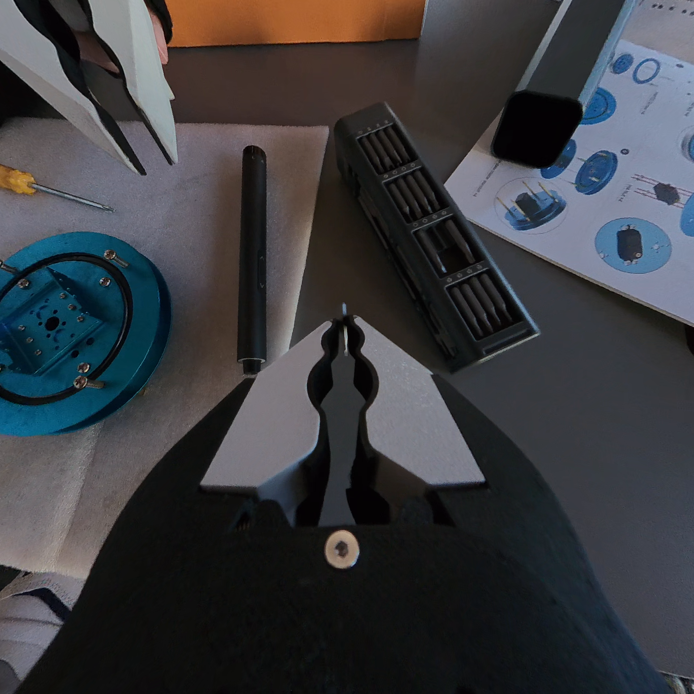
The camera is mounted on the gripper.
### Need to know if the surface at <482, 161> is further from the camera than the surface at <345, 539>. (yes/no)
yes

### How far into the scene is the surface at <509, 503>, counting from the camera (centimeters)?
around 6.1 cm

### which one closer to camera, the surface at <59, 211> or the surface at <412, 478>?
the surface at <412, 478>

### Checking: how far is the surface at <549, 431> from my camera right now (centimeters)?
around 16.2 cm

### Is the surface at <110, 90> less than 52 cm from the camera? (yes/no)
yes

